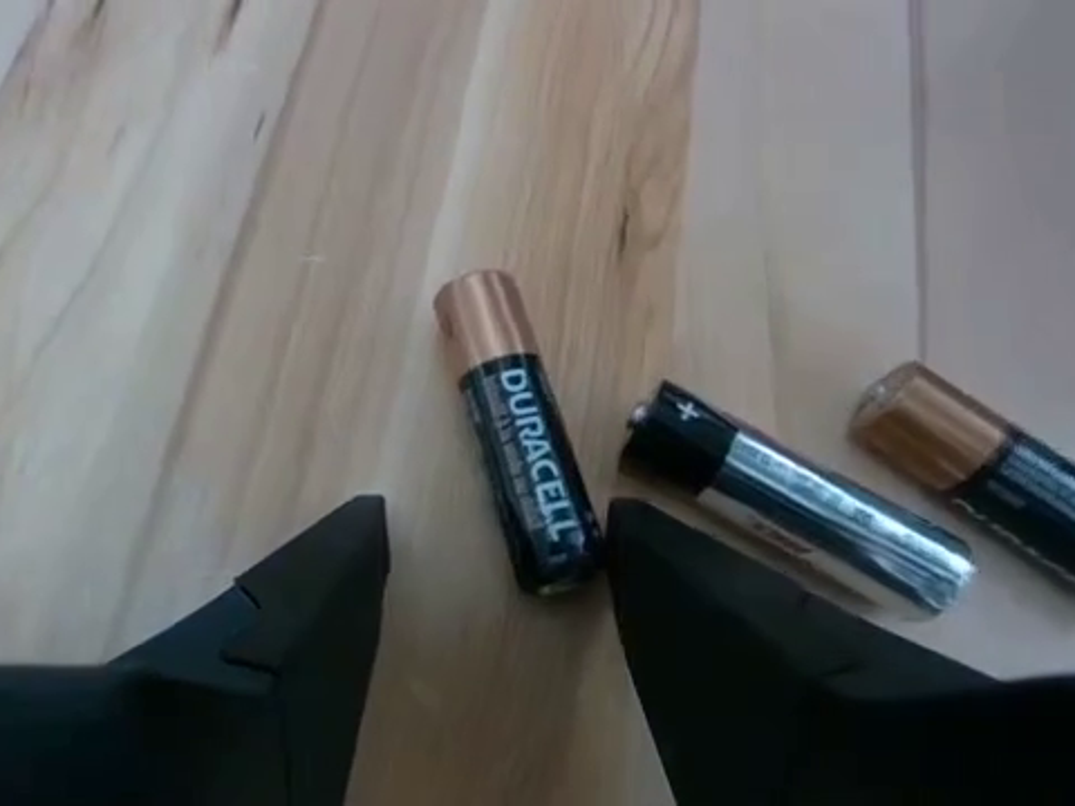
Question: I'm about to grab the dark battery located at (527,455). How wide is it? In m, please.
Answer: 0.013 m

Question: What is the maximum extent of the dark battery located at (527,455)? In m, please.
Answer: 0.053 m

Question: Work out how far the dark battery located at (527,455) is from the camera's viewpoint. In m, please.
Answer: 0.107 m

